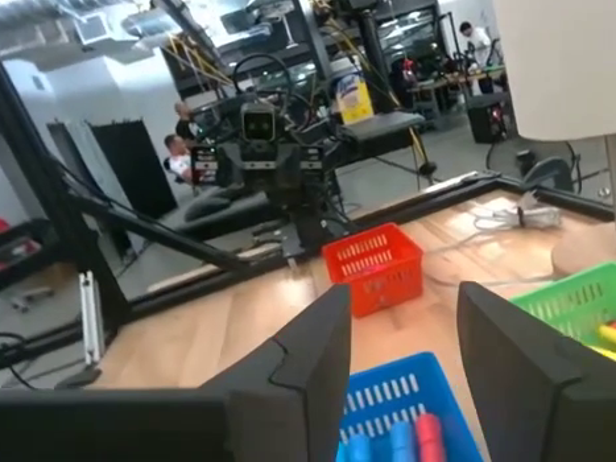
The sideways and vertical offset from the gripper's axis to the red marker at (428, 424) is 3.4 cm to the right and 18.7 cm down.
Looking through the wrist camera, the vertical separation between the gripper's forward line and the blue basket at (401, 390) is 17.2 cm down.
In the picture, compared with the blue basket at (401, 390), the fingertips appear higher.
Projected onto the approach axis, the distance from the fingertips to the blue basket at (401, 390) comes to 16.3 cm.
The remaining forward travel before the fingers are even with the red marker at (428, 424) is 14.4 cm.
